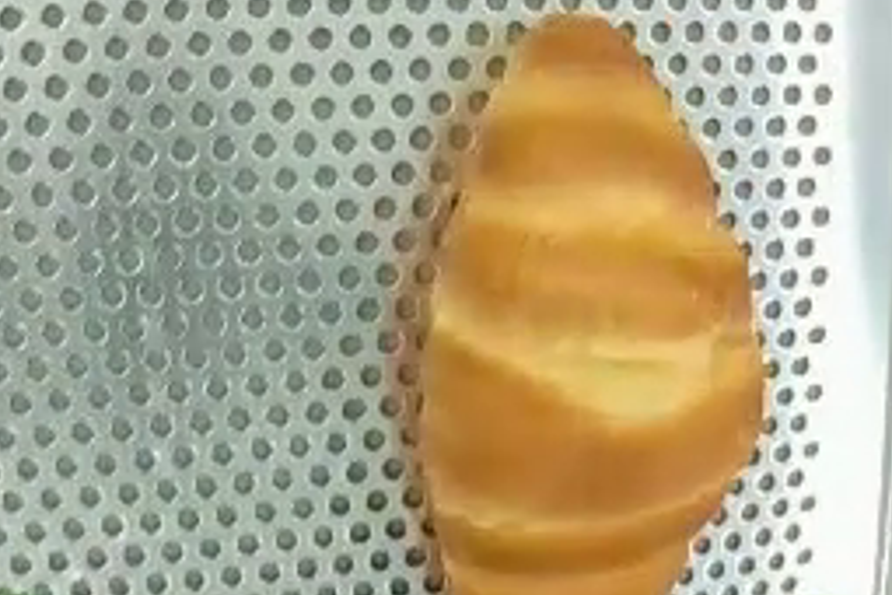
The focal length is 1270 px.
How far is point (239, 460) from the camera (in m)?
0.260
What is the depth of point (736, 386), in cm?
23.3
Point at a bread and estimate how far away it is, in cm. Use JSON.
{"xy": [596, 355], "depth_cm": 22.2}
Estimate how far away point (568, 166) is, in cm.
22.8
